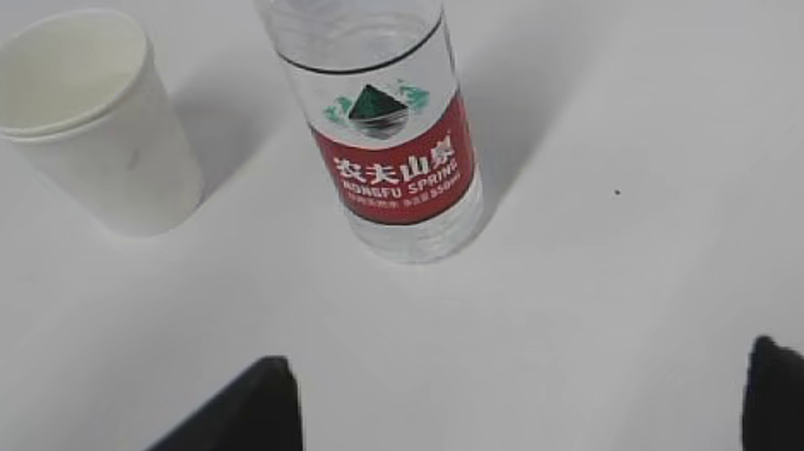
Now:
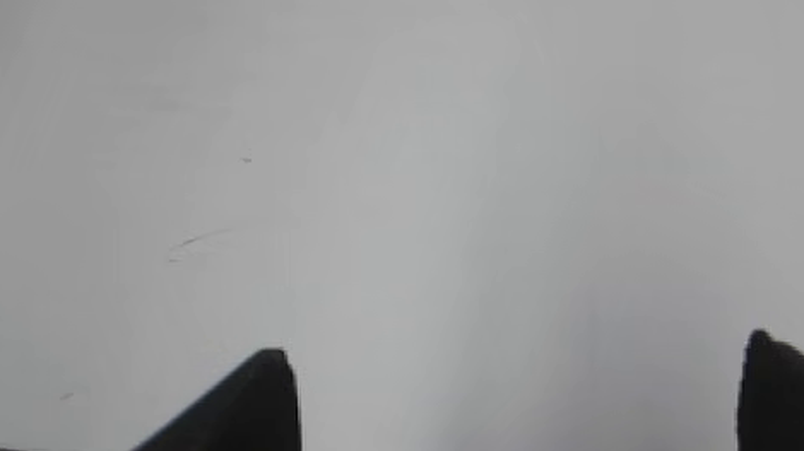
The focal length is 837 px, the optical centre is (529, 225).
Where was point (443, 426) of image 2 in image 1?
out of view
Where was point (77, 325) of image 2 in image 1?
out of view
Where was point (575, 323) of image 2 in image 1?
out of view
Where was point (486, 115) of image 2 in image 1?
out of view
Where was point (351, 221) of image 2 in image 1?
out of view
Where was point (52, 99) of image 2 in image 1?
out of view
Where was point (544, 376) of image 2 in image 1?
out of view
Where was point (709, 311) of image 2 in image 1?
out of view
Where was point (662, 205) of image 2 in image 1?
out of view
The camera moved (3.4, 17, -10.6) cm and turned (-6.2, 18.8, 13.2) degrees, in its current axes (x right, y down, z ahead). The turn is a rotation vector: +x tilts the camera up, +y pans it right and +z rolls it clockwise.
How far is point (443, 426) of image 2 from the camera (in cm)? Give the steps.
Match in image 1: out of view, so can't triangulate
Depth by eye ≈ 32.7 cm
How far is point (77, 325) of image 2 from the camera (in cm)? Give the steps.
Match in image 1: out of view, so can't triangulate
Depth by eye ≈ 33.9 cm
